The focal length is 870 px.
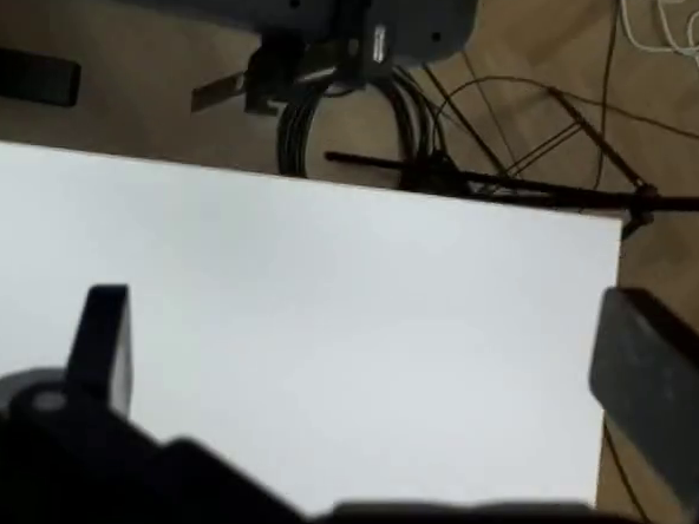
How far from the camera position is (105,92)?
1388 mm

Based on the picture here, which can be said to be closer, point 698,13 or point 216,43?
point 216,43

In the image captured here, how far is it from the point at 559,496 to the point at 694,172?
1386 millimetres

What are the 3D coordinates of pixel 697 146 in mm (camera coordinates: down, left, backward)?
(-261, -761, -2077)

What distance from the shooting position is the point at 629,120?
1.972 meters

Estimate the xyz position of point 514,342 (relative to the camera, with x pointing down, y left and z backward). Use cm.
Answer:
(7.4, -14.8, -84.1)

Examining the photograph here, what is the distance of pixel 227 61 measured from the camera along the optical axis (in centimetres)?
149.6

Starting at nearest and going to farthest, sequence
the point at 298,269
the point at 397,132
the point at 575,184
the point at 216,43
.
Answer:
the point at 298,269 < the point at 216,43 < the point at 397,132 < the point at 575,184

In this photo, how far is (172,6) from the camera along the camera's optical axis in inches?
17.04

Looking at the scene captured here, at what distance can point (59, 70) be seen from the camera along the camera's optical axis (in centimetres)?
133.3

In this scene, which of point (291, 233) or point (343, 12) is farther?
point (291, 233)

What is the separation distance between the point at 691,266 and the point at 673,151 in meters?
0.267

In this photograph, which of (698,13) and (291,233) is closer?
(291,233)

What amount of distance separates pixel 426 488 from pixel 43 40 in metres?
0.949

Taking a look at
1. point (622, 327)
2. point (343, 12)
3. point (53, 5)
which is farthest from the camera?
point (53, 5)

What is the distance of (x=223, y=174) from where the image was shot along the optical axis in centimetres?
68.3

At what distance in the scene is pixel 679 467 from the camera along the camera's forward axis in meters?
0.144

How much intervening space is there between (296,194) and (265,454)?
216mm

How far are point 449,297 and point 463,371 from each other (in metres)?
0.069

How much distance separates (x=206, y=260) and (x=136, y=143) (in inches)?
31.65

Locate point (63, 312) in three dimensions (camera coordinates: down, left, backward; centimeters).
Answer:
(3.8, 21.3, -62.6)

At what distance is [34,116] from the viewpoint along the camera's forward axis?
132.9cm

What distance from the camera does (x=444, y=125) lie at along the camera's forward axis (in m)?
1.729
